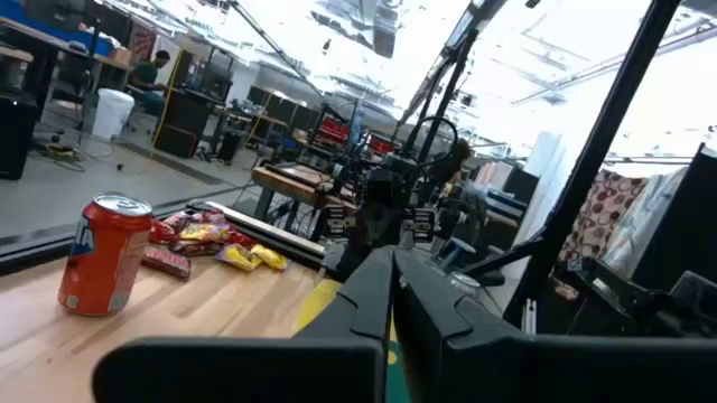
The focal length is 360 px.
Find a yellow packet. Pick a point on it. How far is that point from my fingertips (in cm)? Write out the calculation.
Where the fingertips would meet: pixel (394, 268), depth ≈ 11.0 cm
Yellow packet: pixel (275, 261), depth ≈ 70.3 cm
Ahead = object depth − fingertip depth = 70.3 − 11.0 = 59.3 cm
Right of the fingertips ≈ -17.6 cm
Down from the fingertips ≈ 9.1 cm
Straight-line distance = √(ahead² + right² + down²) = √(59.3² + (-17.6)² + 9.1²) = 62.5 cm
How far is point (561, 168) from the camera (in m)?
4.34
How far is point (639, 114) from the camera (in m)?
3.65
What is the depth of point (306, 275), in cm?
72.7
